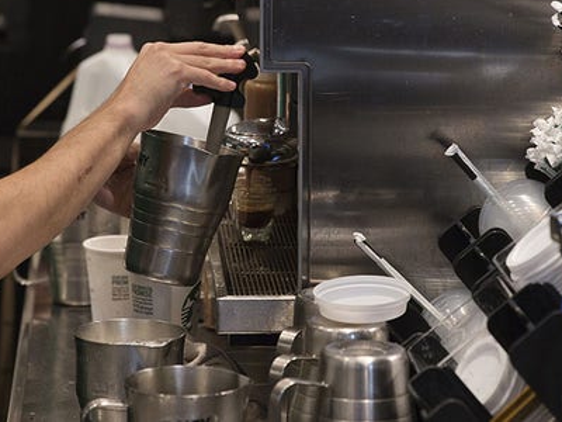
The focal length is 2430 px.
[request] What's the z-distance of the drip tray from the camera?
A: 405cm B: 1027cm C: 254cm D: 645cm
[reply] C
